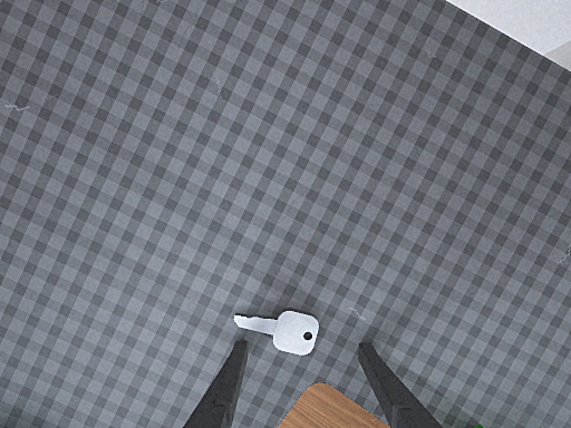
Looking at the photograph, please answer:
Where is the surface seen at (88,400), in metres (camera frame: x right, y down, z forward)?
(-0.090, 0.085, 0.117)

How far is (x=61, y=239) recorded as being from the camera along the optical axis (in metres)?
0.112

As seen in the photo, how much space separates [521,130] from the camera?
0.113m

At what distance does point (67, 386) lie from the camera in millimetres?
116

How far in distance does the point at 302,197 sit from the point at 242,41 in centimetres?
7.1

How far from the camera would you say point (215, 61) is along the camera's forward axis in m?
0.109

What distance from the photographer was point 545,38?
97.9cm

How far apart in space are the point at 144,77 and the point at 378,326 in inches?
5.91

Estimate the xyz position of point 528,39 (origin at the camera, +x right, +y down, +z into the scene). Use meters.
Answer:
(0.926, -0.666, 0.978)

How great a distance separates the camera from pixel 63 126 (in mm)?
109

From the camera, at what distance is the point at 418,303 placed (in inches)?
4.61

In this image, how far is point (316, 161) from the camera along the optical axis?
11.2cm
